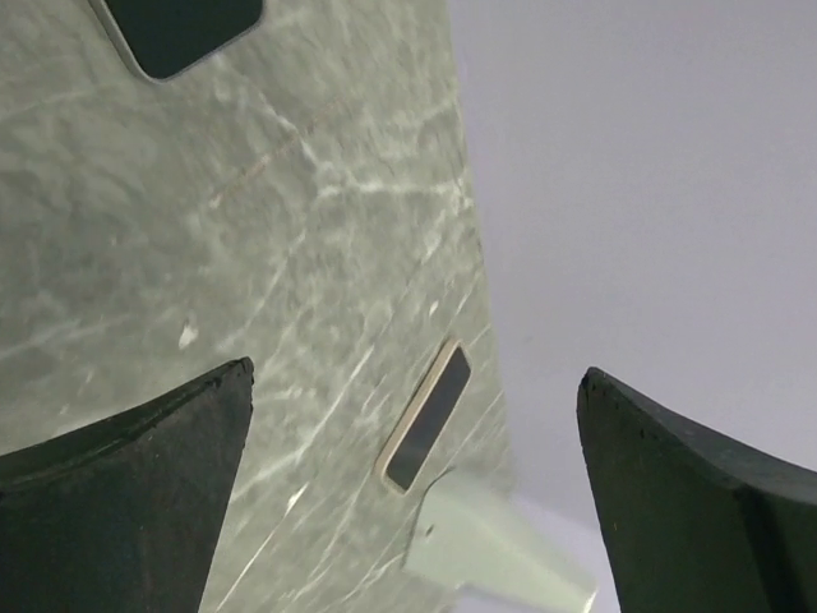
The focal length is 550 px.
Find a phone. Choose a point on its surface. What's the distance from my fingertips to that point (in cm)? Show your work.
Where the fingertips would meet: pixel (413, 374), depth ≈ 14.9 cm
Phone: pixel (432, 405), depth ≈ 52.7 cm
Ahead = object depth − fingertip depth = 52.7 − 14.9 = 37.8 cm
Right of the fingertips ≈ 0.2 cm
Down from the fingertips ≈ 7.4 cm
Total distance = √(ahead² + right² + down²) = √(37.8² + 0.2² + 7.4²) = 38.5 cm
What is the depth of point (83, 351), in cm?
22.9
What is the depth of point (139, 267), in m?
0.24
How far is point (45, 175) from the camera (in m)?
0.20
